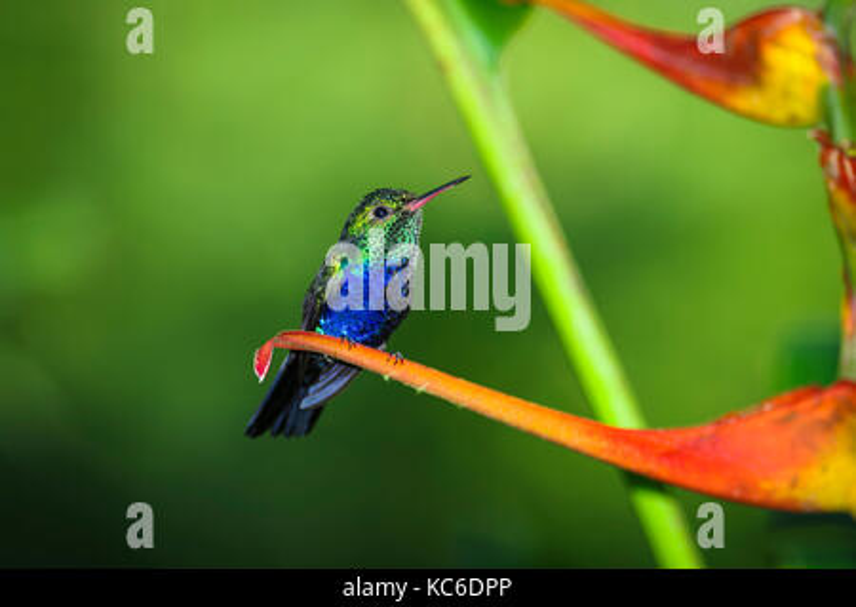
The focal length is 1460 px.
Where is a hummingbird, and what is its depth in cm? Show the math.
Position in the image: (345, 320)
Opposite edges: (276, 434), (465, 176)
Size in pixels = √((465 − 276)² + (434 − 176)²) = 320 px
Physical size ≈ 9.2 cm
Depth = focal length × physical size / size in pixels = 1460 × 9.2 / 320 = 42.0 cm
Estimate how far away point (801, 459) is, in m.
0.346
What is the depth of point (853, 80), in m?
0.366
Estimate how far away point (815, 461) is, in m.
0.346
